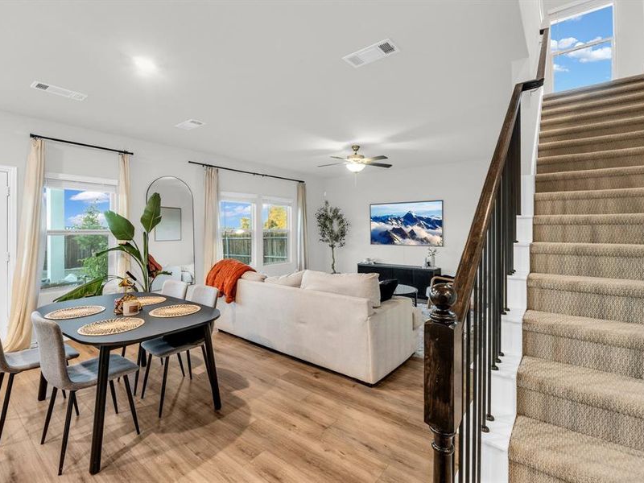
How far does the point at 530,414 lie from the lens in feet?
4.58

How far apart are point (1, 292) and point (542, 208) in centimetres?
544

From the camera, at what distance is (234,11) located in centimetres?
214

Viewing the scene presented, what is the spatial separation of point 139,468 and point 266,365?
4.92 feet

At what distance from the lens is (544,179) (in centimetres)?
247

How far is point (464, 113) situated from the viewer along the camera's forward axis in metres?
4.00

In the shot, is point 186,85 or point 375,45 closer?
point 375,45

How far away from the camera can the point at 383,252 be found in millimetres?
7502

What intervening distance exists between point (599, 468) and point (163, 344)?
274 centimetres

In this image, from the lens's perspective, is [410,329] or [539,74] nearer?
[539,74]

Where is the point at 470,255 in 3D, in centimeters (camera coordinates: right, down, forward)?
(46, 4, 103)

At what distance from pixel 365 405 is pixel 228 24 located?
2926mm

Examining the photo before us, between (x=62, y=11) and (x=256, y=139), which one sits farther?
(x=256, y=139)

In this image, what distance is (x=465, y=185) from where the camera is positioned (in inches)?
256

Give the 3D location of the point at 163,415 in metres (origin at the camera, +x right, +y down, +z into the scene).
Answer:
(-1.16, 1.27, 2.43)

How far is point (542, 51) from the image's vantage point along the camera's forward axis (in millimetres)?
2666

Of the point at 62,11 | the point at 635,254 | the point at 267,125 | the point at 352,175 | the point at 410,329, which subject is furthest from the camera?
the point at 352,175

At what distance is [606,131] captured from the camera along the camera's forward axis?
9.51 ft

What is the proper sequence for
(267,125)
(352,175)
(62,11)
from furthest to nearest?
(352,175) > (267,125) > (62,11)

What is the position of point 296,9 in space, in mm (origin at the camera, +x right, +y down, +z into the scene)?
(-162, -1480, 2127)

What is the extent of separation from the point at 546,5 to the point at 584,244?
5281 mm

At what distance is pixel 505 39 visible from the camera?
2.45 m

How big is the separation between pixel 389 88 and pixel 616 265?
2413 mm
